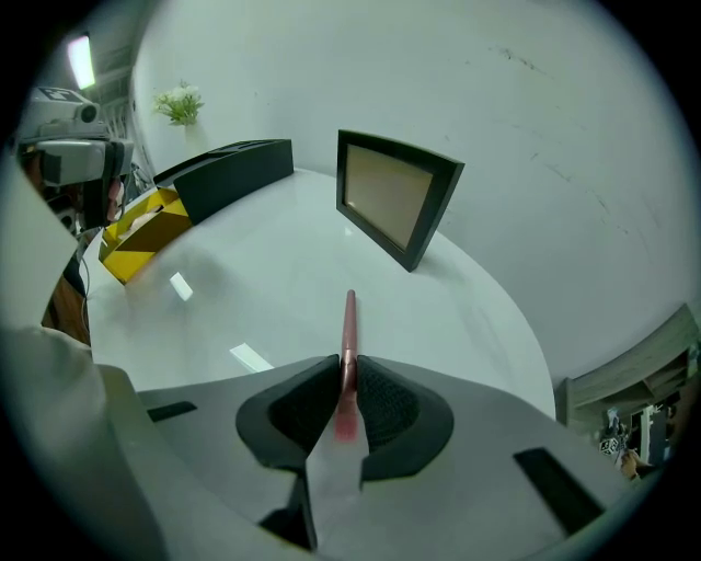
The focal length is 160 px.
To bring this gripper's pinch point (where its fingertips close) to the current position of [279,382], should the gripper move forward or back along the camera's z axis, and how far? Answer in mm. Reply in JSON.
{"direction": "back", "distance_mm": 37}

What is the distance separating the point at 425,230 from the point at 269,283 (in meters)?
0.154

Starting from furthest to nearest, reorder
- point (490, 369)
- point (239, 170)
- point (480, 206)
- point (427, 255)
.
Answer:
point (480, 206)
point (239, 170)
point (427, 255)
point (490, 369)

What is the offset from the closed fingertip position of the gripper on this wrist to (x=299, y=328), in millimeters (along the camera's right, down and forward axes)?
(-34, -11, 20)

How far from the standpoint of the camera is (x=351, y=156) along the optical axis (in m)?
0.172

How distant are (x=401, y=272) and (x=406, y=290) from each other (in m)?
0.024

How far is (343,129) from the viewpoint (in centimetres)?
15.7

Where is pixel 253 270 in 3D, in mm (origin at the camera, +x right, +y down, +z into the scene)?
(-101, -7, 159)

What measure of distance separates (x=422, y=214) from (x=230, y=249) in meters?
0.215

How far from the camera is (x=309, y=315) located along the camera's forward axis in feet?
0.443

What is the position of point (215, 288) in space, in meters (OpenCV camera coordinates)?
(-0.136, 0.012, 0.140)

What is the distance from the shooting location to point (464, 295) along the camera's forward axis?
16.1cm

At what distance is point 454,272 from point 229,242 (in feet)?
0.934

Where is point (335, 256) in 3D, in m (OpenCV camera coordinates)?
(-0.016, -0.022, 0.181)

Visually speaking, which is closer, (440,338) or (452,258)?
(440,338)

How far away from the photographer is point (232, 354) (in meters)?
0.106

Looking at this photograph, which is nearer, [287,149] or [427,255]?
[427,255]

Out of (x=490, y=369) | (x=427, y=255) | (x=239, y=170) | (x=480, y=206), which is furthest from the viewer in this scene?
(x=480, y=206)

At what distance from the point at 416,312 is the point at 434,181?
113 millimetres

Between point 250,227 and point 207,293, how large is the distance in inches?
4.32

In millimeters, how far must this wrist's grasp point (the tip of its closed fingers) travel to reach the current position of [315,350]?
22

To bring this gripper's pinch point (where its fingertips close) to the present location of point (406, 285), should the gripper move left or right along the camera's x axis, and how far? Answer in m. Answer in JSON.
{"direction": "right", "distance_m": 0.065}

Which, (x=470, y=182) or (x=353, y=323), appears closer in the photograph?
(x=353, y=323)

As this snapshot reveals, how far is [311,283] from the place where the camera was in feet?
0.511

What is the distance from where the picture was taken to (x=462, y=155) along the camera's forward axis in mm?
222

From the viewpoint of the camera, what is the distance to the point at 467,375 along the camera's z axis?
0.359 feet

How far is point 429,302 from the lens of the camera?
153 mm
